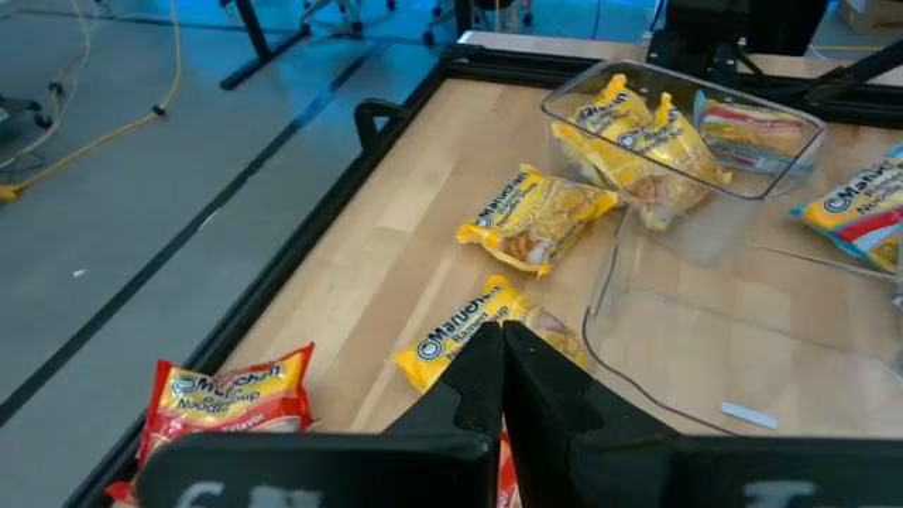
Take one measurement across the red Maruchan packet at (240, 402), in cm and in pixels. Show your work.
Real span ≈ 11.9 cm
Edge pixels: (148, 413), (305, 396)
Apparent span = sqrt((305 - 148)^2 + (413 - 396)^2) = 158 px
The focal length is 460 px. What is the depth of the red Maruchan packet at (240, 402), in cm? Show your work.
Distance from the camera = focal length * real span / apparent span = 460 * 11.9 / 158 = 34.6 cm
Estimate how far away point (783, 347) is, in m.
0.391
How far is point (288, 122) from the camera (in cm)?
247.1
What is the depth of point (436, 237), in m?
0.517
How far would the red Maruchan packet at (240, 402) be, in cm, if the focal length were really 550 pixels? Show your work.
Distance from the camera = focal length * real span / apparent span = 550 * 11.9 / 158 = 41.4 cm
